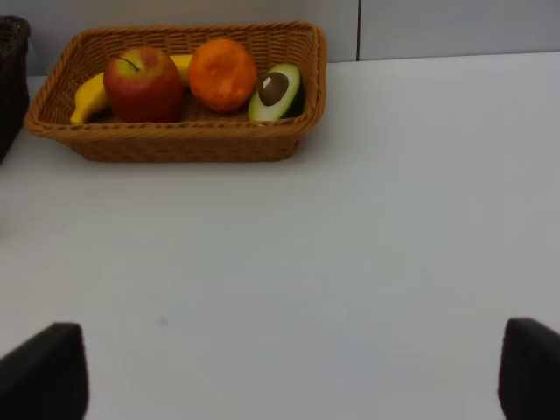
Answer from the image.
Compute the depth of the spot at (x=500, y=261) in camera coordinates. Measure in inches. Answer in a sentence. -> Relative to the camera, the spot at (x=500, y=261) sits at a depth of 17.6 inches.
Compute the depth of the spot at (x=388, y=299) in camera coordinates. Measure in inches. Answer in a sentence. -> Relative to the camera, the spot at (x=388, y=299) sits at a depth of 16.9 inches.
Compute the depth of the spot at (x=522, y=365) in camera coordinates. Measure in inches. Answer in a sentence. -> Relative to the camera, the spot at (x=522, y=365) sits at a depth of 4.3 inches.
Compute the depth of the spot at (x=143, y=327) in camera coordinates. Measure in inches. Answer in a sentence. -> Relative to the camera, the spot at (x=143, y=327) sits at a depth of 16.9 inches.
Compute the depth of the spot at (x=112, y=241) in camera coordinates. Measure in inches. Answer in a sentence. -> Relative to the camera, the spot at (x=112, y=241) sits at a depth of 19.4 inches.
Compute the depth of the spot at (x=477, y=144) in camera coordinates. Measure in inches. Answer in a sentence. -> Relative to the camera, the spot at (x=477, y=144) sits at a depth of 21.4 inches.
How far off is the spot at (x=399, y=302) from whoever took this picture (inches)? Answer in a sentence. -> The distance from the camera to the spot at (x=399, y=302) comes out to 16.8 inches.
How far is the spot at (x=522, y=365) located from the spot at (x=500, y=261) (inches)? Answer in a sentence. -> The 3D distance between the spot at (x=522, y=365) and the spot at (x=500, y=261) comes to 14.3 inches.
